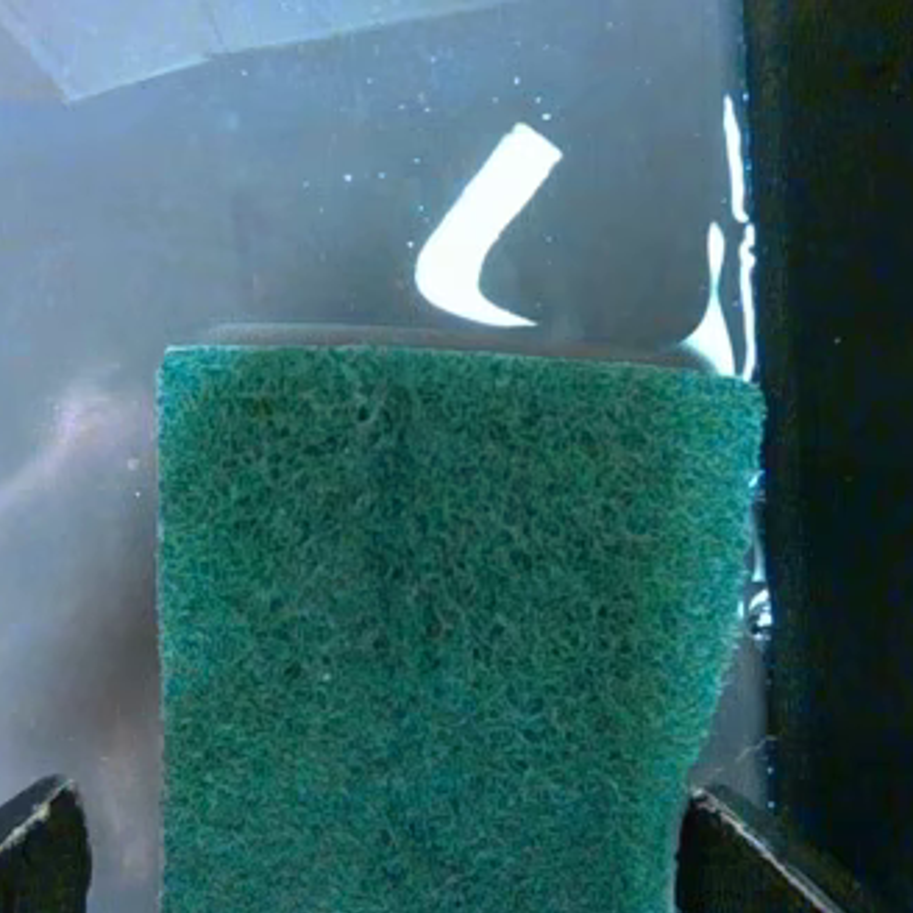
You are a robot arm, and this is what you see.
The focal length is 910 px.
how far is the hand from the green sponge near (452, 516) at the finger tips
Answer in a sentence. I estimate 1.4 inches.
